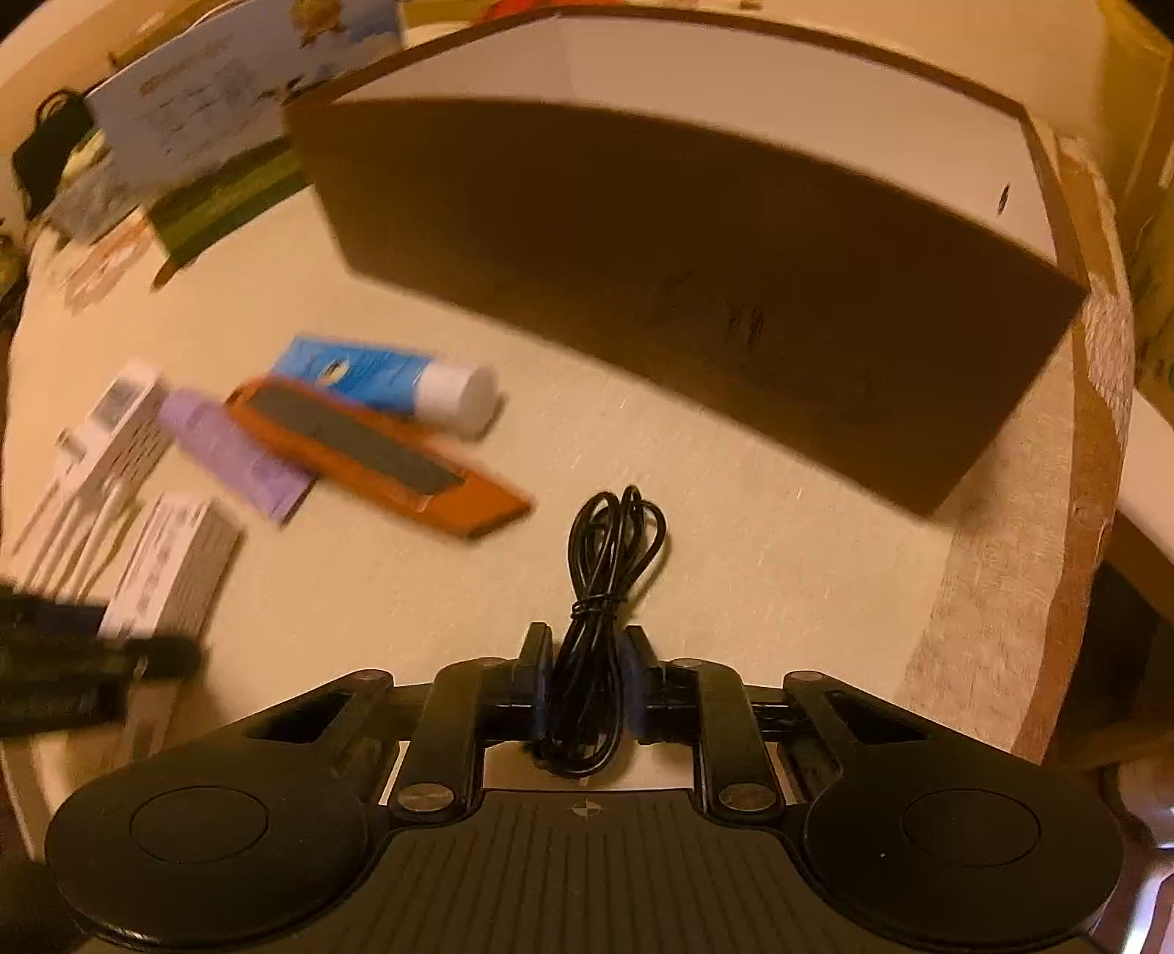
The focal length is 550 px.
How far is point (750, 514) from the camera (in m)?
0.19
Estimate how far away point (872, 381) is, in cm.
15.2
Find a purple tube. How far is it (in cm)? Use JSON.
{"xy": [197, 422], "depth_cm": 21.3}
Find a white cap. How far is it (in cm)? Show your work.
Position in the image: (454, 395)
Opposite edges: (415, 393), (497, 405)
Size in pixels = sqrt((497 - 415)^2 + (405 - 393)^2) = 83 px
Real size ≈ 3.3 cm
Distance = focal length * real size / size in pixels = 550 * 3.3 / 83 = 21.9 cm
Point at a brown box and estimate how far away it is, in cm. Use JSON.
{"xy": [821, 236], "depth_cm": 12.4}
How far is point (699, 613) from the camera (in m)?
0.18
